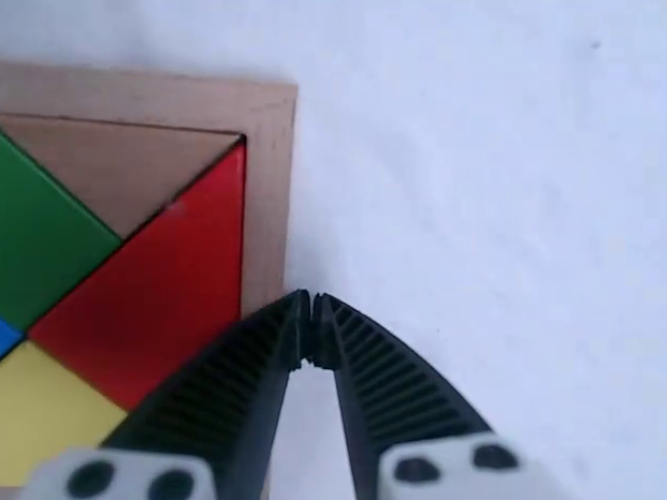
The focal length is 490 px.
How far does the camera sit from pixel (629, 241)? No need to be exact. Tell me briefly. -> About 5 in.
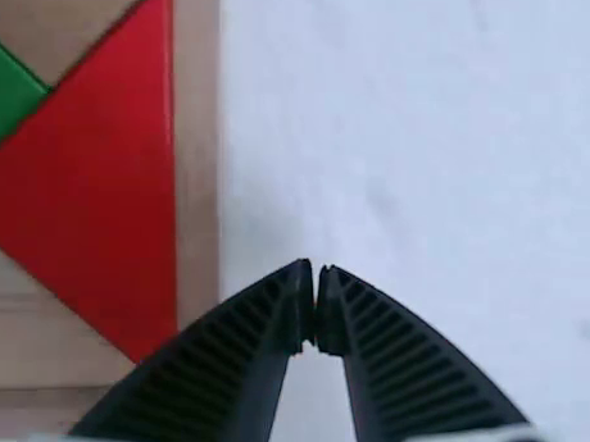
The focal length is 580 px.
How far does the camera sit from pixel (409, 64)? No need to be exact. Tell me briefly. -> About 5 in.
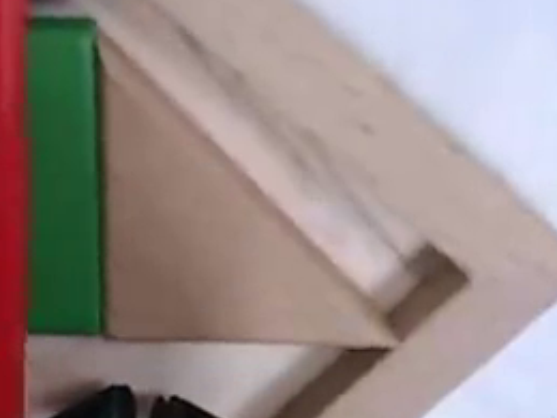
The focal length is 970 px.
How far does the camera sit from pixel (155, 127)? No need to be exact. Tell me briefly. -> About 4 in.
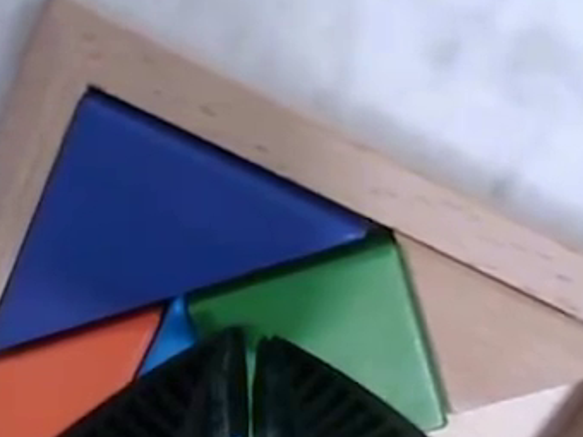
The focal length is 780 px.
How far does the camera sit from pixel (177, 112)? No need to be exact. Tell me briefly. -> About 5 in.
